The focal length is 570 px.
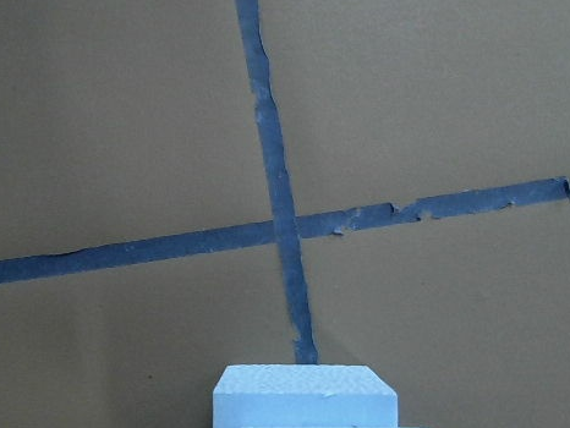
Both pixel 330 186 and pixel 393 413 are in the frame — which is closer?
pixel 393 413

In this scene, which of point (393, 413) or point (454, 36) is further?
point (454, 36)

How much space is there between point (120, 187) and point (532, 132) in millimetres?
183

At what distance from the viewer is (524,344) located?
24.4 cm

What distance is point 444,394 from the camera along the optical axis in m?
0.241

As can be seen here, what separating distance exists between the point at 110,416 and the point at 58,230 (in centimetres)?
8.2

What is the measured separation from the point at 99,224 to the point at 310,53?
0.119 metres

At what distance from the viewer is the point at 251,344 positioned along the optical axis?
9.47 inches

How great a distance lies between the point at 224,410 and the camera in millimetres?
182

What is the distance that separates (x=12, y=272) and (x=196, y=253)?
0.078 m

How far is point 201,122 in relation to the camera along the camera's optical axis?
0.250 meters

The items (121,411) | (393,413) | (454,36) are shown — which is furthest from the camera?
(454,36)

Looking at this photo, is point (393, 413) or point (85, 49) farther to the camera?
point (85, 49)

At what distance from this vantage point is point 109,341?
0.783 feet

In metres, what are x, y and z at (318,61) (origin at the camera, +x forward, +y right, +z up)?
(0.255, 0.015, 0.068)

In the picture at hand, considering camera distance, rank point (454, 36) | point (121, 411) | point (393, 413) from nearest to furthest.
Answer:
point (393, 413) < point (121, 411) < point (454, 36)

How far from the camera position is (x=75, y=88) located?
0.250 meters

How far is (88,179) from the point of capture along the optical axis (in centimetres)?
24.6

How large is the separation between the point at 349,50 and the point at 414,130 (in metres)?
0.046

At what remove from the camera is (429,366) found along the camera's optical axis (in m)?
0.242

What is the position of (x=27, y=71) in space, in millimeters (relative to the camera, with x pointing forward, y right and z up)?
(250, -113, 62)

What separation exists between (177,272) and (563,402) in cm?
17.4

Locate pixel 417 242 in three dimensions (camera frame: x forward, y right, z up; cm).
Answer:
(24.7, 5.8, -1.3)
